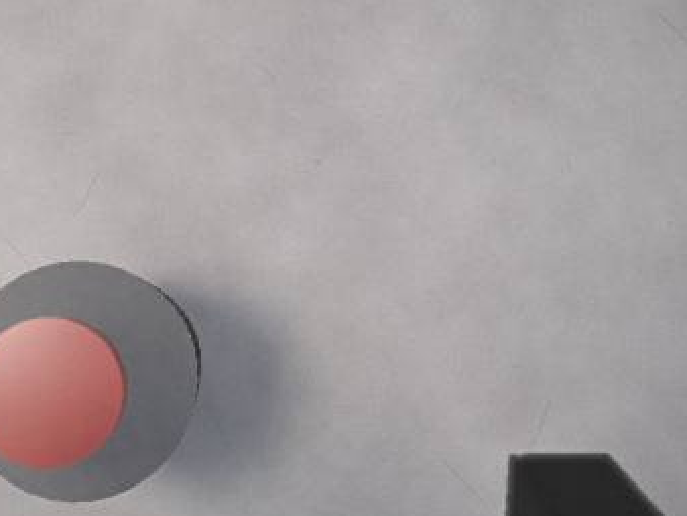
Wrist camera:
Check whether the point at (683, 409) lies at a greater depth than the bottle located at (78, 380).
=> yes
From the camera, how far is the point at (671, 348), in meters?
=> 0.387
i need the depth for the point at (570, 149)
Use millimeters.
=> 387
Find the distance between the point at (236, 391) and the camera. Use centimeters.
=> 36.8
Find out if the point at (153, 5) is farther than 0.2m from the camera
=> yes
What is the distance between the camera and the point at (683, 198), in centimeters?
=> 39.0
